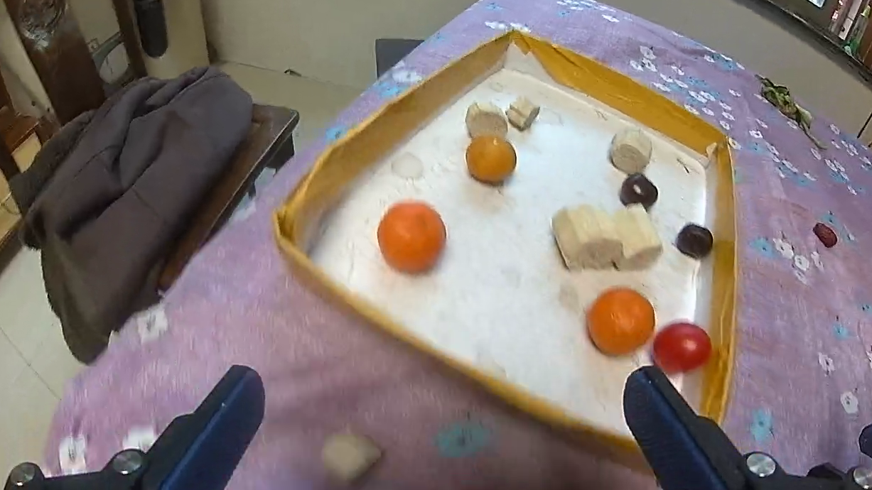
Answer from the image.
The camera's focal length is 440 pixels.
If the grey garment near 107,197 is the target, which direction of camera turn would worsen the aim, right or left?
Right.

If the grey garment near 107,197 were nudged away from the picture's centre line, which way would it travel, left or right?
Left.

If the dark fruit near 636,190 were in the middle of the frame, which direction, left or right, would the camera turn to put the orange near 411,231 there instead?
Left.

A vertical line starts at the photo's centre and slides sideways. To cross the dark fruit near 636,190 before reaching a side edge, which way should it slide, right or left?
Right.

